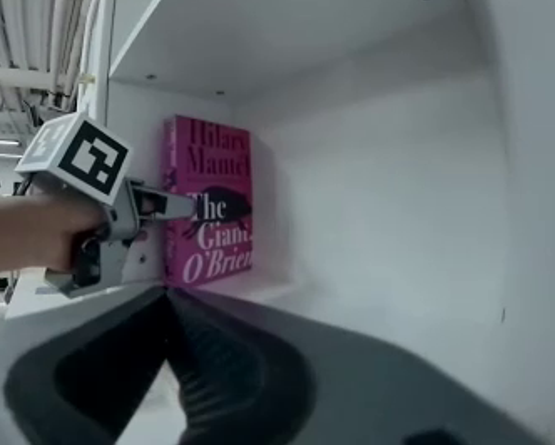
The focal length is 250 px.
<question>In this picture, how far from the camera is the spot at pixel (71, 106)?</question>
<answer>Approx. 81.1 in.</answer>
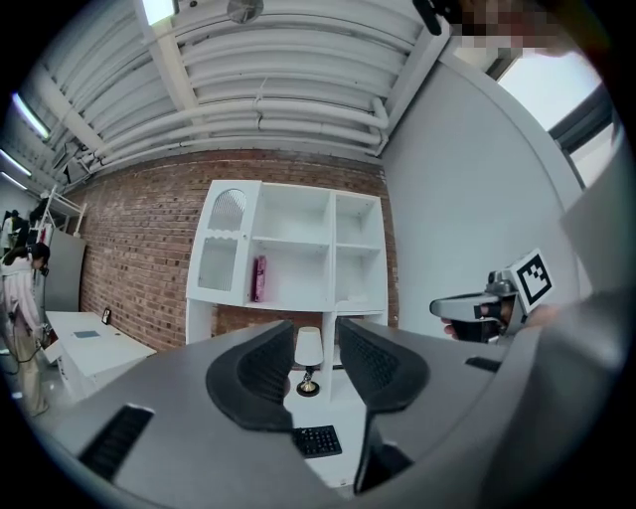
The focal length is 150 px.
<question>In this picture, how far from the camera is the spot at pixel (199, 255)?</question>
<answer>Approx. 24.2 in.</answer>
